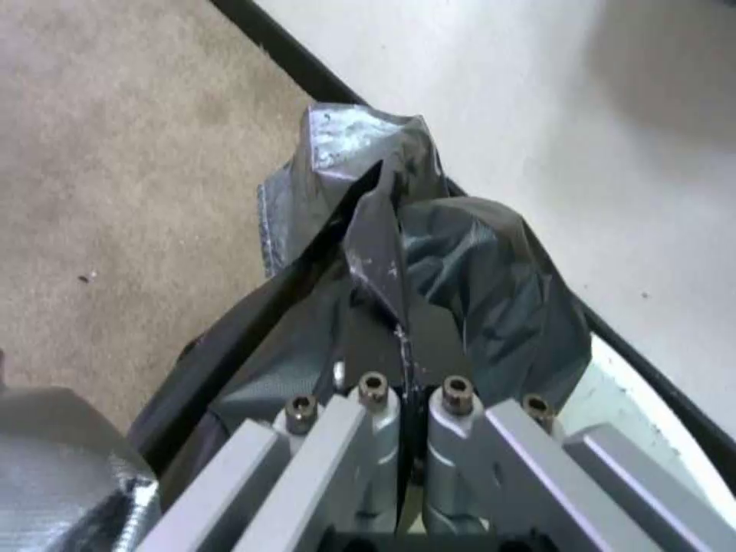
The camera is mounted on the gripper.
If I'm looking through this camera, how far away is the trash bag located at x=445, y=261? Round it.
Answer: 0.15 meters
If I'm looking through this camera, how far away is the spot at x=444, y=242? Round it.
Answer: 0.15 meters
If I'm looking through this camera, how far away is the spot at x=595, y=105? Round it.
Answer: 0.40 meters
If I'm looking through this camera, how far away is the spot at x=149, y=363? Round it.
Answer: 0.42 meters
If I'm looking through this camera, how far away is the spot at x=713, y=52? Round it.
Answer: 0.32 meters
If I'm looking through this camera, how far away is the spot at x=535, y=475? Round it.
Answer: 0.07 meters
